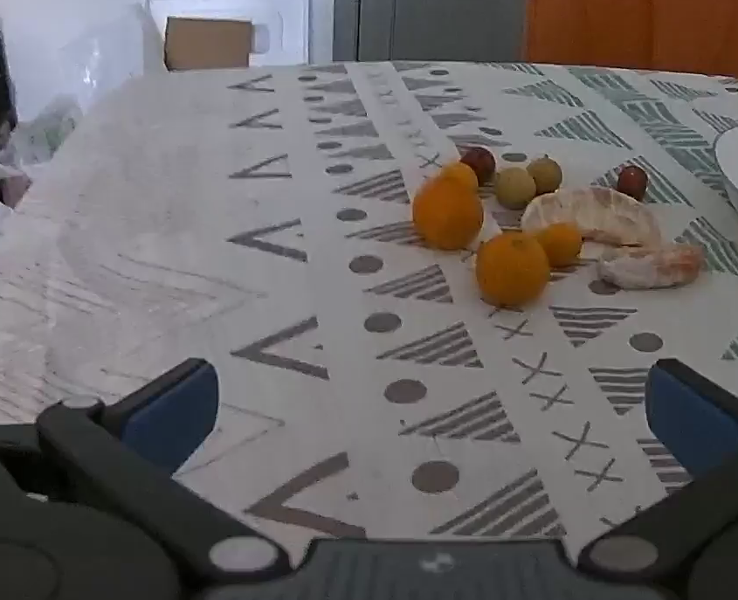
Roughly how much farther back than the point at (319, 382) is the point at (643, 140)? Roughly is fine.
20 cm

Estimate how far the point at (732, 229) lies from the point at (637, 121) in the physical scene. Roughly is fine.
17 cm

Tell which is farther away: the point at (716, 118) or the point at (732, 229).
the point at (716, 118)

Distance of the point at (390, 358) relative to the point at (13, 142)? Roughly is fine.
163 cm

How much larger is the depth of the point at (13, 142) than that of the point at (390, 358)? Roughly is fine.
123 cm

